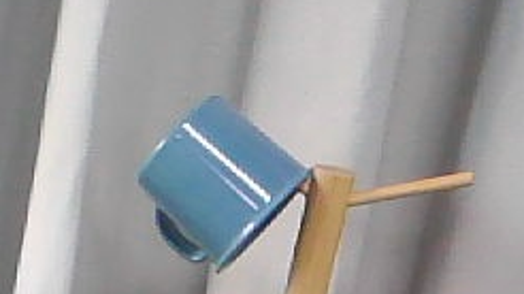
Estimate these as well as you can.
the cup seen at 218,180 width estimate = 71 mm.
